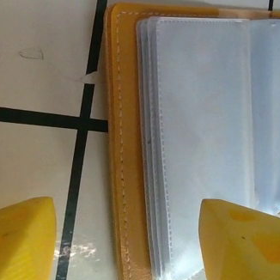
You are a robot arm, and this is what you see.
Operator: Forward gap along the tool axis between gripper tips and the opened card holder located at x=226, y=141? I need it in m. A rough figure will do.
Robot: about 0.05 m
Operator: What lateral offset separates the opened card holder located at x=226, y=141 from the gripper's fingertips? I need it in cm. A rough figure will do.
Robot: 4 cm right
